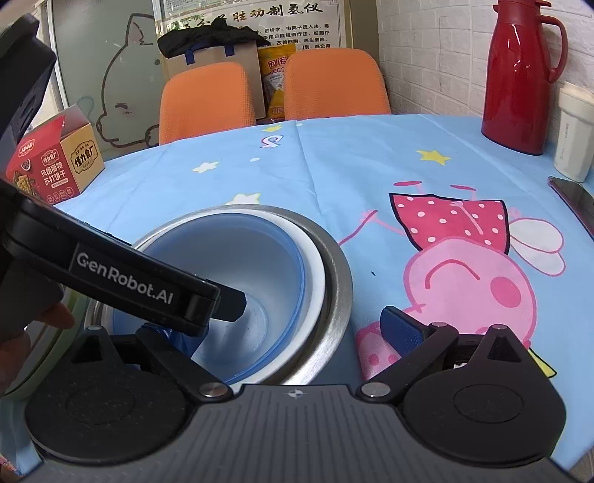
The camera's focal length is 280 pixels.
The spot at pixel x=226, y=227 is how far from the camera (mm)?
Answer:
155 millimeters from the camera.
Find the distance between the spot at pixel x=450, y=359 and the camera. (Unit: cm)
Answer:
The camera is 7.9 centimeters from the spot at pixel x=450, y=359.
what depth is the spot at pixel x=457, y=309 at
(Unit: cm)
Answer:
Close to 15.2 centimeters.
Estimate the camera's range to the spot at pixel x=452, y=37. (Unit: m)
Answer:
0.539 meters or so.
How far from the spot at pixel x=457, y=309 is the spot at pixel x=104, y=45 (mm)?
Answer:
About 1858 millimeters apart.
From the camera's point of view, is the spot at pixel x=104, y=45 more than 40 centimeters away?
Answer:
yes
